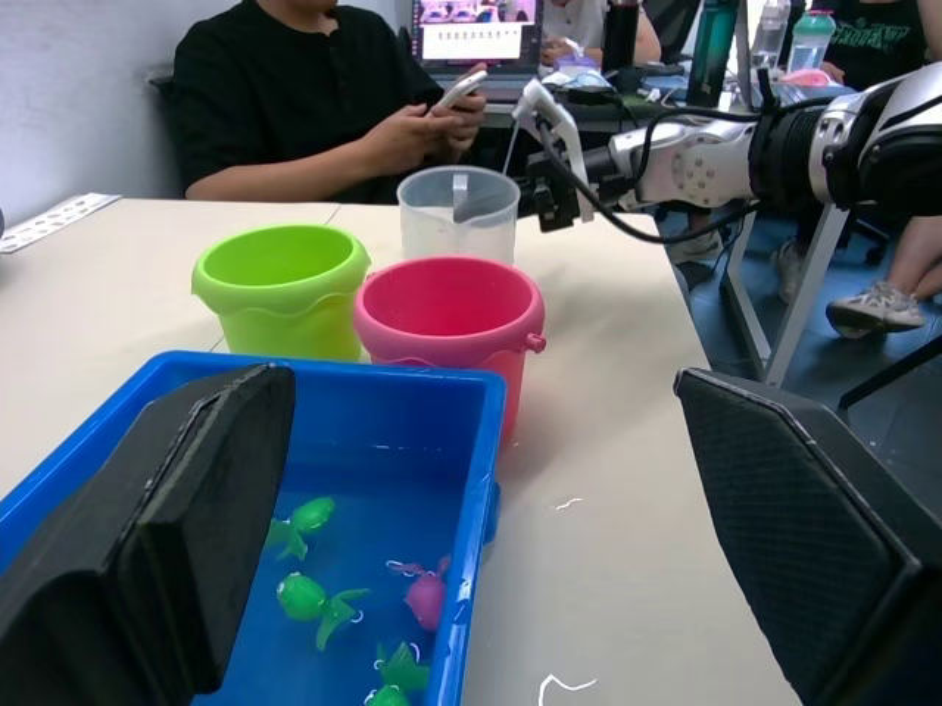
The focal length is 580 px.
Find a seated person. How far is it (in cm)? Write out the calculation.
Pixel: (318, 94)
Edge pixels: (170, 99), (484, 104)
Apparent size = sqrt((484 - 170)^2 + (104 - 99)^2) = 314 px
True size: about 47.7 cm
Depth = focal length * true size / apparent size = 580 * 47.7 / 314 = 88.1 cm
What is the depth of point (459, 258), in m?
0.386
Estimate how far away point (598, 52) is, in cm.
130.9
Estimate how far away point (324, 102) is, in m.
0.971
